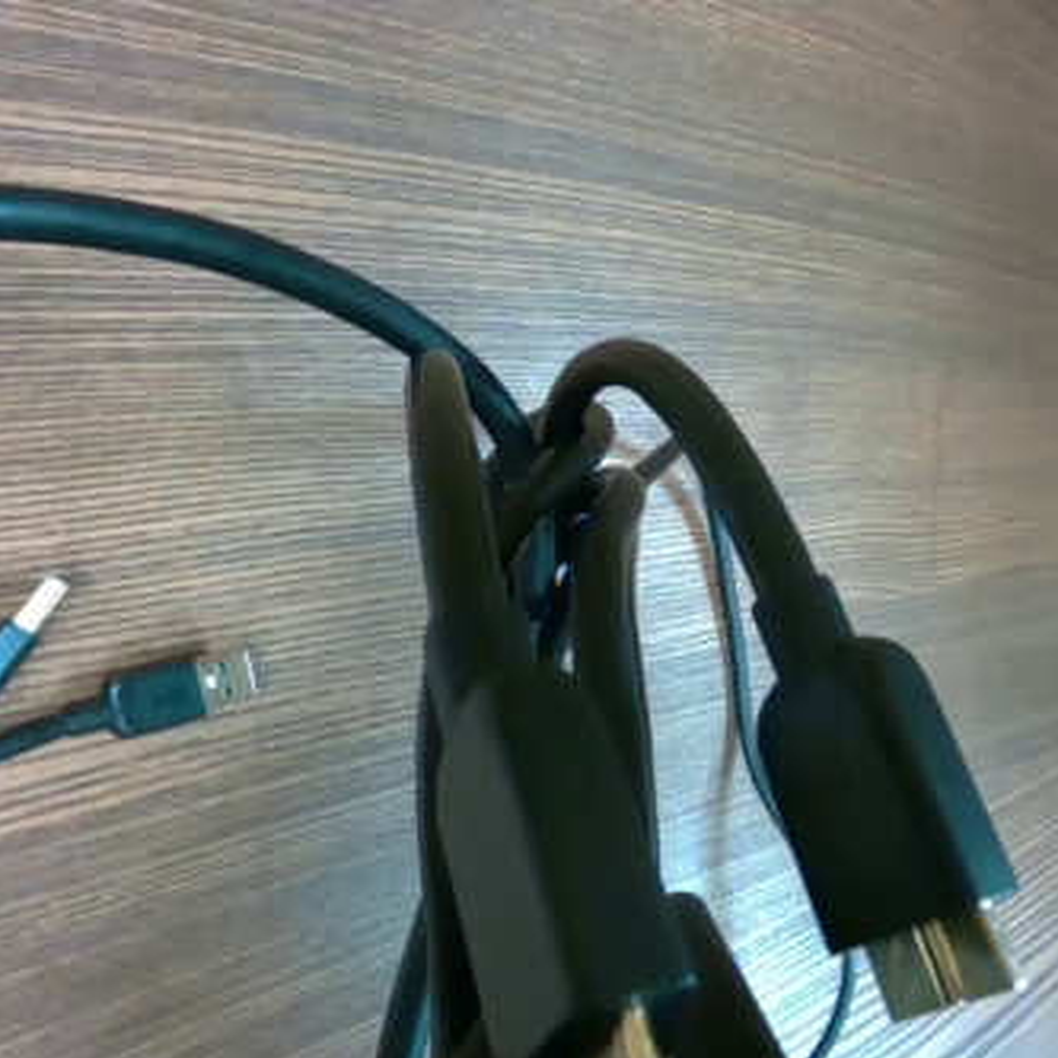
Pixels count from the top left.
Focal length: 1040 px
open gripper how much for the chunky black plug seen at [881, 811]? [meters] -> 0.016
hey which is further back, the chunky black plug seen at [881, 811] or the small USB plug seen at [167, 696] -> small USB plug
So how long's the gold-tipped plug seen at [944, 960]? [meters] -> 0.010
